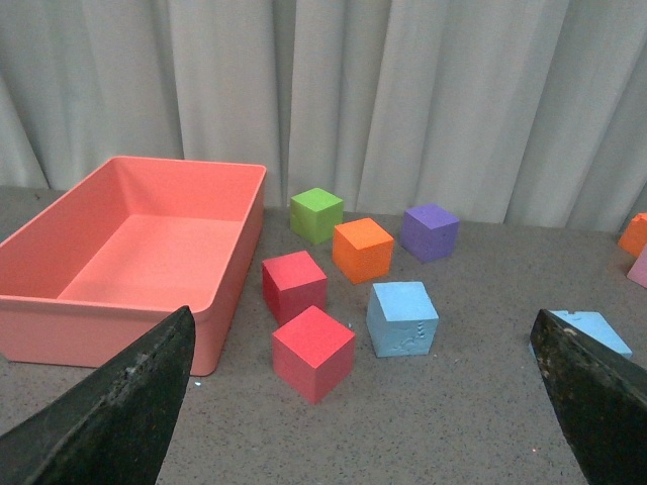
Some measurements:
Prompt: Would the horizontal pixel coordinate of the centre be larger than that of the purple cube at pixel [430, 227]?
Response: no

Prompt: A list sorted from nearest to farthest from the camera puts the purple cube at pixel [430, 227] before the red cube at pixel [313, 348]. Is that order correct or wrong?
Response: wrong

